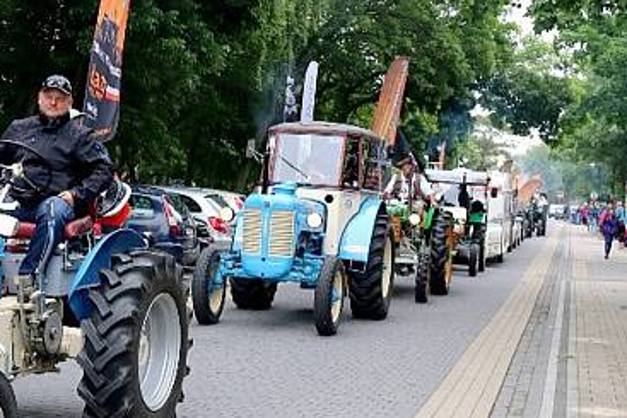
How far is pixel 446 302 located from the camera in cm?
1943

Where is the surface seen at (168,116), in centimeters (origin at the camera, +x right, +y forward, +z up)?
(-339, 2558, 216)

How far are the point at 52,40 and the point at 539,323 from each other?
40.9 feet

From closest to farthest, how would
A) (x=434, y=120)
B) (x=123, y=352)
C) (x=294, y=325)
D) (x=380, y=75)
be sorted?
(x=123, y=352)
(x=294, y=325)
(x=380, y=75)
(x=434, y=120)

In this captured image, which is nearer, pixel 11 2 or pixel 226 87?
pixel 11 2

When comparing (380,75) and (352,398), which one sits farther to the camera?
(380,75)

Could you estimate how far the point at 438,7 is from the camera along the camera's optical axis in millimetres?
37154

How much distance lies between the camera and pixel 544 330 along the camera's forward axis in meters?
16.2

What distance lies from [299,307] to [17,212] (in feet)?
31.9

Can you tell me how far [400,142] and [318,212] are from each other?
17.9 feet

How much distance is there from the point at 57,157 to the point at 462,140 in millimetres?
52352

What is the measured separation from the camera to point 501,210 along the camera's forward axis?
34315 mm

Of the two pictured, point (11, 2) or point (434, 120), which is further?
point (434, 120)

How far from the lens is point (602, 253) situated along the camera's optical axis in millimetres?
44443

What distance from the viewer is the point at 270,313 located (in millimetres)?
15459

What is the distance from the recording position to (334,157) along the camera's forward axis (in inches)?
605

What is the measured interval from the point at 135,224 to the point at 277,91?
59.6ft

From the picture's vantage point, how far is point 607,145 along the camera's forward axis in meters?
61.5

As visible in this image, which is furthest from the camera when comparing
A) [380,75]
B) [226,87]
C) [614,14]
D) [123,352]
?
[380,75]

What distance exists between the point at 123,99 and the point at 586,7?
414 inches

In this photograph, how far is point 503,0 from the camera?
18.6 meters

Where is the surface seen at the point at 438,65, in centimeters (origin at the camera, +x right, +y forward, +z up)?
(409, 3772, 478)

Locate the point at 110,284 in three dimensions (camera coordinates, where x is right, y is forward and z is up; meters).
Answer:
(-1.27, 6.80, -0.47)
